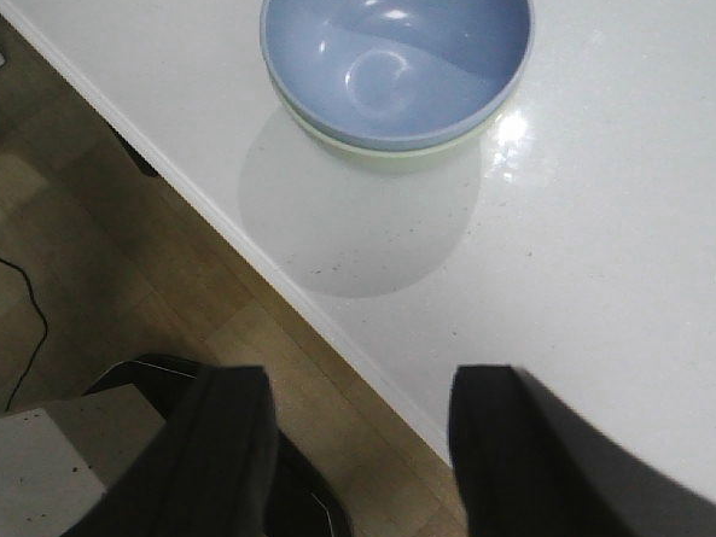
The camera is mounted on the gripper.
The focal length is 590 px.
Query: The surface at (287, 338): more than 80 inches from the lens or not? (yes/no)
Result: no
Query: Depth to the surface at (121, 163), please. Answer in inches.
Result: 48.8 inches
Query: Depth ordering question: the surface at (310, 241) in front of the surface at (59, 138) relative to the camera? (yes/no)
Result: yes
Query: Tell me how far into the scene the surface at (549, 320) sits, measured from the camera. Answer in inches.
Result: 12.4 inches
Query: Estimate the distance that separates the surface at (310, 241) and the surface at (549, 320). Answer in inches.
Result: 5.3 inches
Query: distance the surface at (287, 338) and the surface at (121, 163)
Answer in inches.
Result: 20.6 inches
